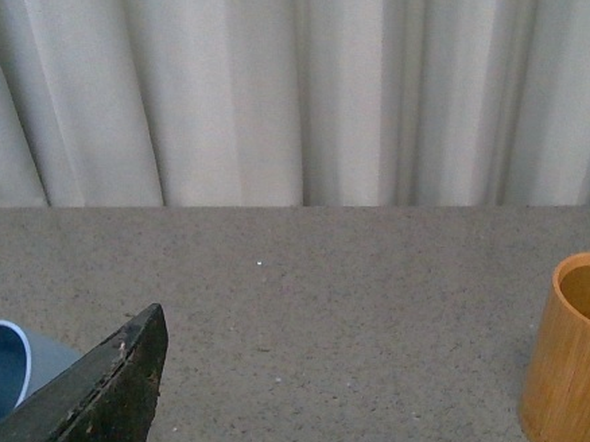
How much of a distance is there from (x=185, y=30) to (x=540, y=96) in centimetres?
40.9

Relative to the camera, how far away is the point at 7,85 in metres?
0.612

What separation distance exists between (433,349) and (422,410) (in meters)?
0.063

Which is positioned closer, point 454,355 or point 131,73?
point 454,355

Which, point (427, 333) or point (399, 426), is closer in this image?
point (399, 426)

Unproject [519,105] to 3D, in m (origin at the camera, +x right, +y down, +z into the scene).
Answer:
(0.272, -0.140, 0.627)

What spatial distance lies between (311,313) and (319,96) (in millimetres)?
256

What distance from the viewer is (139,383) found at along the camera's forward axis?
0.091 meters

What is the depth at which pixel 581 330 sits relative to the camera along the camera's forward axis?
0.991 feet

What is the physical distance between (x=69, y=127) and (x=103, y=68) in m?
0.083

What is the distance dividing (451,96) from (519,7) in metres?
0.115

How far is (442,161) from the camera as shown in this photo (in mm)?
637

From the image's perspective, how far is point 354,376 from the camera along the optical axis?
1.426 ft

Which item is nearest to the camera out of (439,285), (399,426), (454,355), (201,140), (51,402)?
(51,402)

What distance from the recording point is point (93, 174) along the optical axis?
2.101 ft

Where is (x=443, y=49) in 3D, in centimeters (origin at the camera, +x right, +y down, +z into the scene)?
(16.4, -19.0, 57.4)

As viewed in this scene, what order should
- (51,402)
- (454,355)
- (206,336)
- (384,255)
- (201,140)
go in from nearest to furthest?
(51,402) < (454,355) < (206,336) < (384,255) < (201,140)

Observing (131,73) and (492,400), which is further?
(131,73)

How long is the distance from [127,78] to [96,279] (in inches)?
8.41

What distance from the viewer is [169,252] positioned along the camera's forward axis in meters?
0.586

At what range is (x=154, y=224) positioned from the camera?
63.2 cm

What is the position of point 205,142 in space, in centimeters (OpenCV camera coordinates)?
(-10.2, -9.1, 62.2)

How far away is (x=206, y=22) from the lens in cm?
53.7
